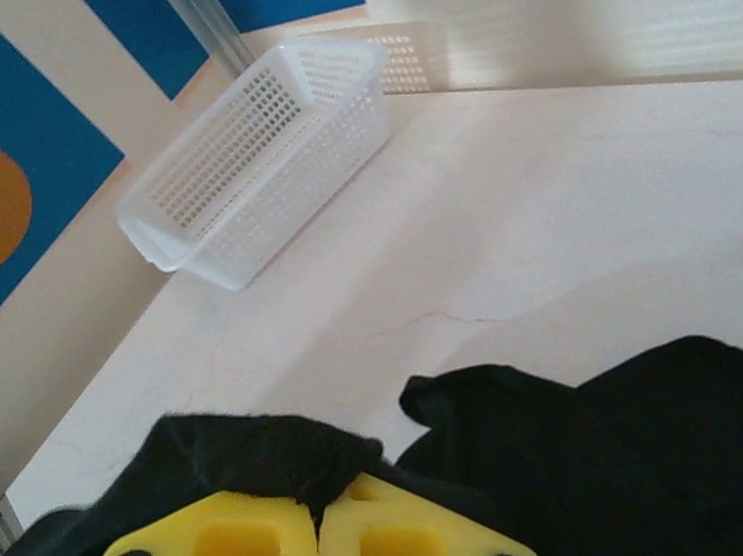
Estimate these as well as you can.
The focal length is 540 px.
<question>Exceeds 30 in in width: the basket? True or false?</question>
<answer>False.</answer>
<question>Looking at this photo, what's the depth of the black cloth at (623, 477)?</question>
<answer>11.2 in.</answer>
